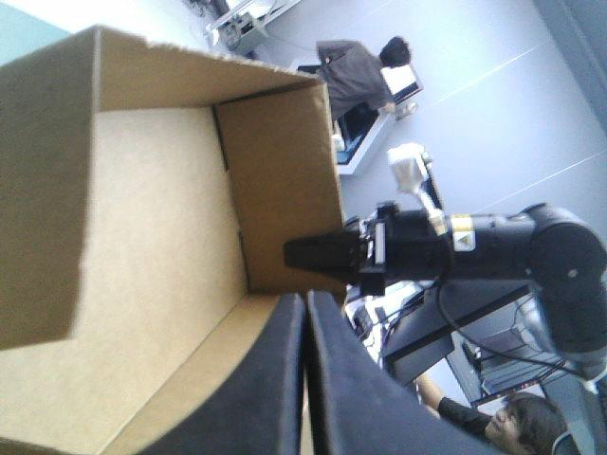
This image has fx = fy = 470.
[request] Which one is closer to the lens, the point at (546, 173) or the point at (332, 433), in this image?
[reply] the point at (332, 433)
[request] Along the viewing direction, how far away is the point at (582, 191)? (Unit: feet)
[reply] 11.6 feet
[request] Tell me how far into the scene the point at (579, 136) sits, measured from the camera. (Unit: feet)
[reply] 11.8 feet
